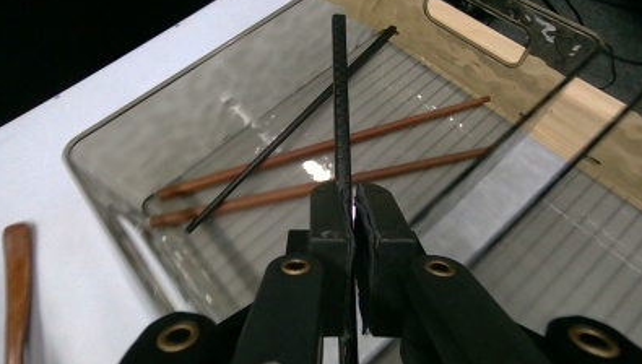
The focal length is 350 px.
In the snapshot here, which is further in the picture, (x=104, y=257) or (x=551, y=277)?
(x=104, y=257)

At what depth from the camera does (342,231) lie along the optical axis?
0.076 meters

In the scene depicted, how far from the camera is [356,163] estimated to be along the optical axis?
0.254 metres

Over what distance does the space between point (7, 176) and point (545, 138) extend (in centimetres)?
40.7

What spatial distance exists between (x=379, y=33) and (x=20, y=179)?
0.318 m

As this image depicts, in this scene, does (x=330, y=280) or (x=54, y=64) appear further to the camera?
(x=54, y=64)

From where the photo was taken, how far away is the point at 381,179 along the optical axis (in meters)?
0.247

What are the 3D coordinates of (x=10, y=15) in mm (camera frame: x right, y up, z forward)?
(-332, 178, 368)

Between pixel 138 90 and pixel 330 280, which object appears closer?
pixel 330 280

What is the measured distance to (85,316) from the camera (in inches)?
8.58

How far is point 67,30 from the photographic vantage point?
1.325 feet

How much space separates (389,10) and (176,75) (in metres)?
0.188

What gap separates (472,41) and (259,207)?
0.196m

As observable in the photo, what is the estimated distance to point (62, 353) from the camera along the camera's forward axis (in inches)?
8.21

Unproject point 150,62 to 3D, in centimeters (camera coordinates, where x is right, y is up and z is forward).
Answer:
(-15.7, 11.0, 32.0)

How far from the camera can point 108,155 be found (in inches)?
8.06

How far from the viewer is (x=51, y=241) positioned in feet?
0.798
